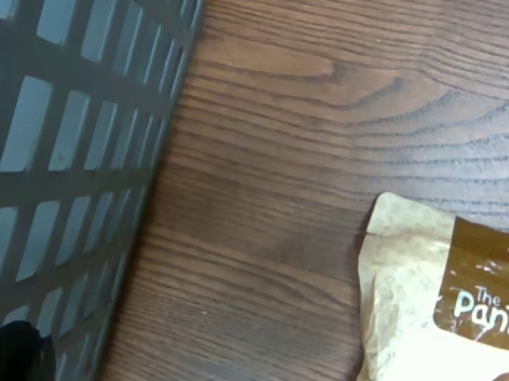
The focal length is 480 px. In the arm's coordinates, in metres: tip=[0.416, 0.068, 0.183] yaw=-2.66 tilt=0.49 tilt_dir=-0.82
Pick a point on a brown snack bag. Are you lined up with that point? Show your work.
Brown snack bag: pixel (468, 284)
Where the gripper would land: (317, 245)
Gap right in the image ≈ 0.078 m
Gap up in the image ≈ -0.015 m
Image right, in the arm's axes = (cos(yaw), sin(yaw)) = (cos(-2.66), sin(-2.66)) = (-0.886, -0.463)
Image up, in the arm's axes = (-sin(yaw), cos(yaw)) = (0.463, -0.886)
Move = gap right · image right + gap up · image up = 0.078 · (-0.886, -0.463) + (-0.015) · (0.463, -0.886) = (-0.076, -0.023) m
Target = tip + move = (0.416, 0.068) + (-0.076, -0.023) = (0.340, 0.045) m
Length of the move = √((-0.076)² + (-0.023)²) = 0.079 m
Lined up (within 0.02 m)? 0.079 ≥ 0.02, so no
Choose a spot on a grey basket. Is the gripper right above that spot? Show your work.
Grey basket: pixel (2, 25)
Where the gripper would land: (317, 245)
Gap right in the image ≈ -0.064 m
Gap up in the image ≈ 0.070 m
Image right, in the arm's axes = (cos(yaw), sin(yaw)) = (cos(-2.66), sin(-2.66)) = (-0.886, -0.463)
Image up, in the arm's axes = (-sin(yaw), cos(yaw)) = (0.463, -0.886)
Move = gap right · image right + gap up · image up = -0.064 · (-0.886, -0.463) + 0.070 · (0.463, -0.886) = (0.089, -0.032) m
Target = tip + move = (0.416, 0.068) + (0.089, -0.032) = (0.505, 0.036) m
Length of the move = √(0.089² + (-0.032)²) = 0.095 m
Lined up (within 0.02 m)? 0.095 ≥ 0.02, so no
